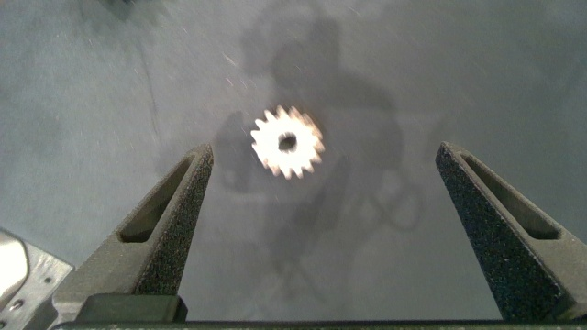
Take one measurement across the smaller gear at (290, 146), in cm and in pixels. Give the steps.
True size ≈ 4.7 cm
Edges: (266, 110), (306, 170)
Size in the image = √((306 − 266)² + (170 − 110)²) = 72 px
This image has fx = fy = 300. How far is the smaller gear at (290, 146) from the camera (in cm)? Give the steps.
Depth = focal length × true size ÷ size in the image = 300 × 4.7 ÷ 72 = 19.6 cm
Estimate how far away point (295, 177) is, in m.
0.22
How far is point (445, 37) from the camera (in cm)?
18.4
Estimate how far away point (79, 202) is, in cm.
23.6
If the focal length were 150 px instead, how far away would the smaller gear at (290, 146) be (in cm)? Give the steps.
Depth = focal length × true size ÷ size in the image = 150 × 4.7 ÷ 72 = 9.8 cm
